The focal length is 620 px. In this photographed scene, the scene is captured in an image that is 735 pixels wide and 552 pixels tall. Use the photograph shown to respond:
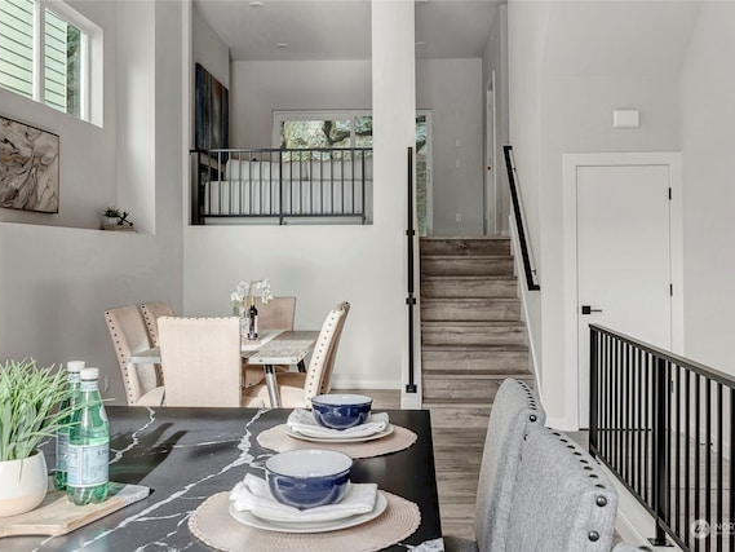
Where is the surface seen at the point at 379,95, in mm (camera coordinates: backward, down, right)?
(-6280, -1822, 118)

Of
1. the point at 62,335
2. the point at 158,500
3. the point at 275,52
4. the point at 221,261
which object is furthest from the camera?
the point at 275,52

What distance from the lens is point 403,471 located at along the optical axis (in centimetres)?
139

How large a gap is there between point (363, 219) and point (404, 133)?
0.98m

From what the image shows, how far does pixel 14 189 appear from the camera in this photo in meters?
4.23

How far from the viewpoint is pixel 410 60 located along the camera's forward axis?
20.6 feet

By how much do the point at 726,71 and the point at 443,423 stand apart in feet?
10.3

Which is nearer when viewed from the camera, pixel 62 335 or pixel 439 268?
pixel 62 335

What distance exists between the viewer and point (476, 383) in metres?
4.96

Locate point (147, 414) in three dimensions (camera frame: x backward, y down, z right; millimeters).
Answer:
(-1907, 421, -669)

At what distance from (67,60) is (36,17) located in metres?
0.47

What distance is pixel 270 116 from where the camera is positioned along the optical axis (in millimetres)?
9389

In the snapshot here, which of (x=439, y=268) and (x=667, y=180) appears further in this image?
(x=439, y=268)

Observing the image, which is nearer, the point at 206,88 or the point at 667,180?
the point at 667,180

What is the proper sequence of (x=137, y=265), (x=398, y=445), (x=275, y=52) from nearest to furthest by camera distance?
1. (x=398, y=445)
2. (x=137, y=265)
3. (x=275, y=52)

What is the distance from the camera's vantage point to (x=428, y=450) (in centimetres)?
155

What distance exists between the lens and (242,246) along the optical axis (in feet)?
21.1

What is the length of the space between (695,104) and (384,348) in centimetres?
355

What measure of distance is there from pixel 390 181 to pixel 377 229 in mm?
498

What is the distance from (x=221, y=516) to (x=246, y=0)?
22.8 ft

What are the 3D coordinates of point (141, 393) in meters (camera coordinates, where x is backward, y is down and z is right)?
(-3.83, 0.72, -1.38)

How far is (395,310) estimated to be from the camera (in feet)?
20.9

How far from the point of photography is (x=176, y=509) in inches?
46.0
